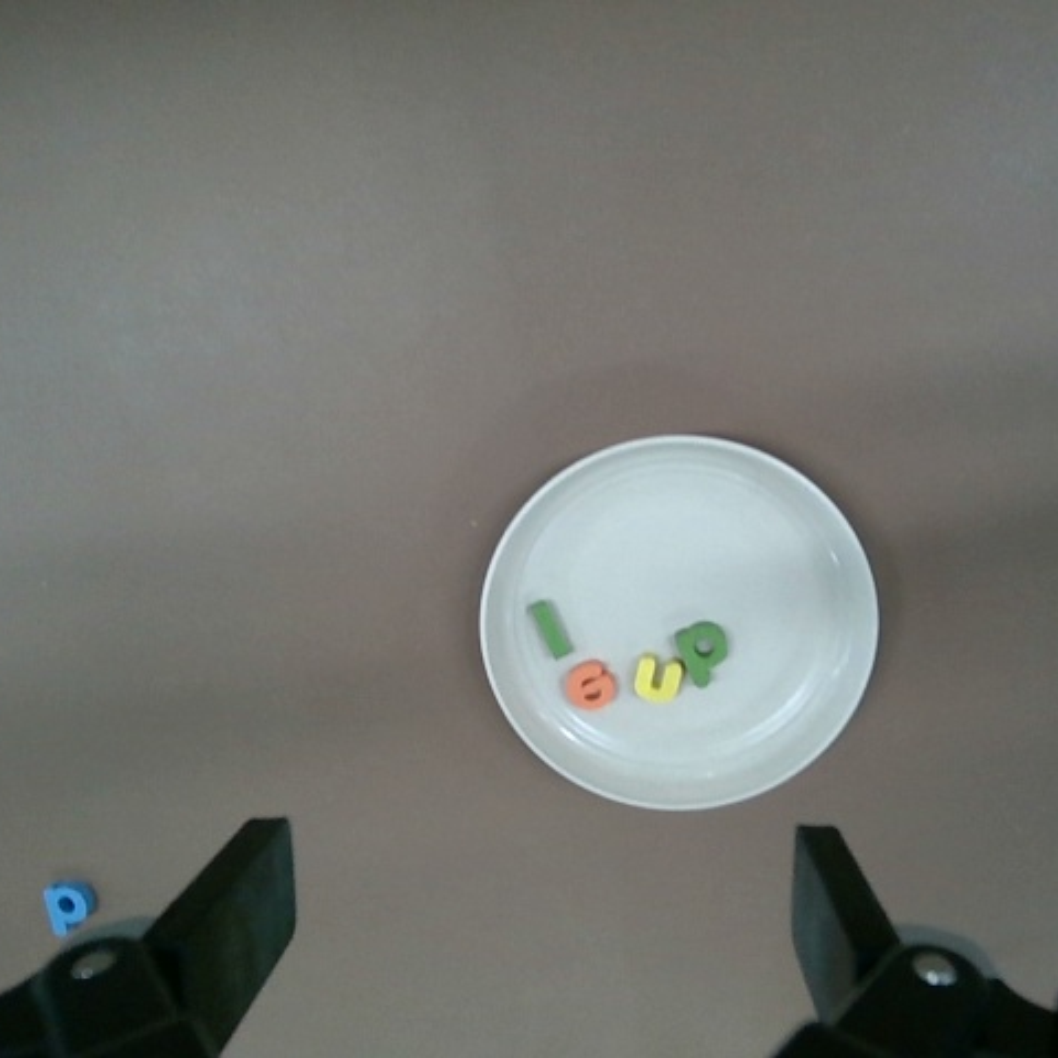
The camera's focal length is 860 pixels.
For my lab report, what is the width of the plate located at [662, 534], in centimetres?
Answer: approximately 19.7 cm
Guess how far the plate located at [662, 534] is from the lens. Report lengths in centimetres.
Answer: approximately 43.3 cm
